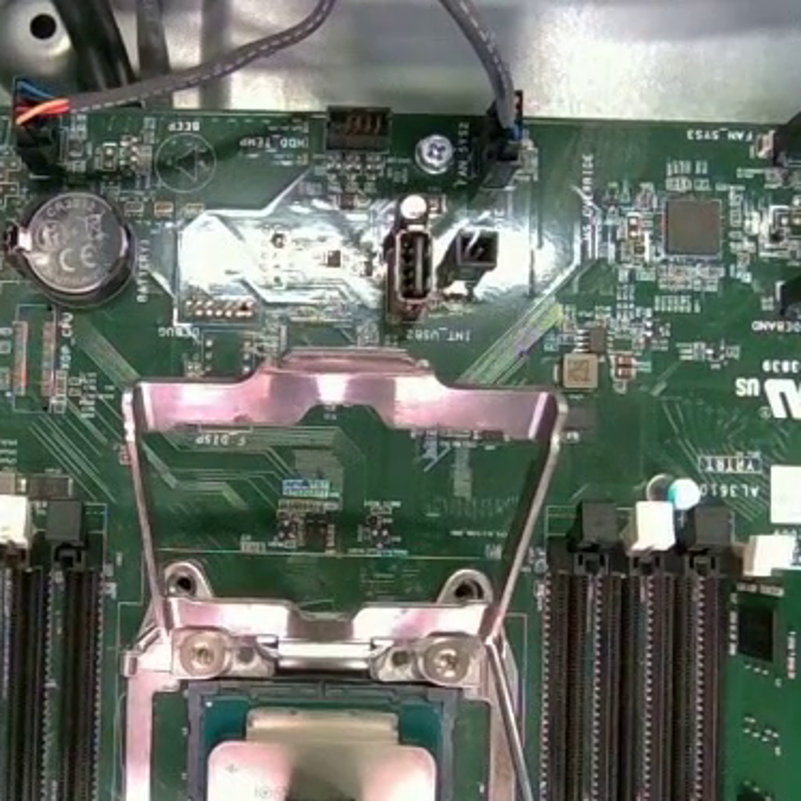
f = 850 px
what's the real distance the coin battery seen at [76, 243] to the green memory module seen at [778, 772]
A) 15.9 cm
B) 22.7 cm
C) 32.6 cm
Answer: A
the coin battery how wide
Answer: 2.4 cm
Camera-to-coin battery range?
A) 16.5 cm
B) 6.0 cm
C) 9.9 cm
Answer: A
